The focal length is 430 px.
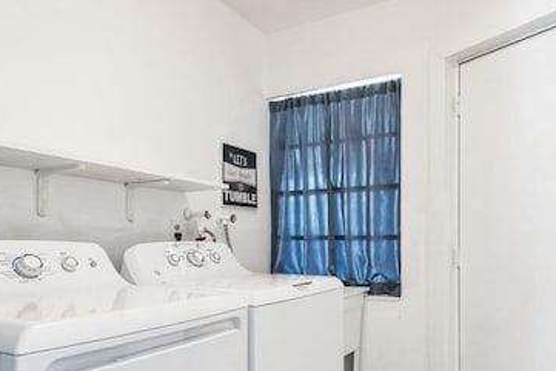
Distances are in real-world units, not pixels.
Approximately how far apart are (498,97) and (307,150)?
3.65 ft

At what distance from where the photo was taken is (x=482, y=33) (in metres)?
2.15

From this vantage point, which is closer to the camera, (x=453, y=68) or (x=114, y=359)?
(x=114, y=359)

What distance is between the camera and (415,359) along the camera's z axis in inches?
88.2

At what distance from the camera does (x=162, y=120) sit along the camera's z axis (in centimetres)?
219

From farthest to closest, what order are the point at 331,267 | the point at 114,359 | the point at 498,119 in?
1. the point at 331,267
2. the point at 498,119
3. the point at 114,359

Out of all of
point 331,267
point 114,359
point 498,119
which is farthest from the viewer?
point 331,267

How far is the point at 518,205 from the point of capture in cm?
199

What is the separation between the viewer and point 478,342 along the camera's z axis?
2.06 meters

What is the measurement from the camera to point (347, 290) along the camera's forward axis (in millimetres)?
2304

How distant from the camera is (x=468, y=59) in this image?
233 centimetres

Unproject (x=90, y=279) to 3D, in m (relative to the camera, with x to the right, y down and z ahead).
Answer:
(-0.64, 0.33, 1.46)

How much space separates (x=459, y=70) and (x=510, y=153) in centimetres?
57

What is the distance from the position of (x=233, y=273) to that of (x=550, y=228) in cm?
148

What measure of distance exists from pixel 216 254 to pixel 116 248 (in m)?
0.44

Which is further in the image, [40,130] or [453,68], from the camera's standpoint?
[453,68]

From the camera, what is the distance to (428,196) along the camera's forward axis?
7.56ft

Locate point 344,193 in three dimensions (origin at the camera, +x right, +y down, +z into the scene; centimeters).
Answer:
(41, 6, 258)

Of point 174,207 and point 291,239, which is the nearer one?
point 174,207

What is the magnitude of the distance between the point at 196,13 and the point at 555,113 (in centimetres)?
186

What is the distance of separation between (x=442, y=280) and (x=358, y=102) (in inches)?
45.7

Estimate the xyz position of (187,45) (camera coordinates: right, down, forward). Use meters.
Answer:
(-0.47, -0.72, 2.39)

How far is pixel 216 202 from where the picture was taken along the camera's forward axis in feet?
8.12
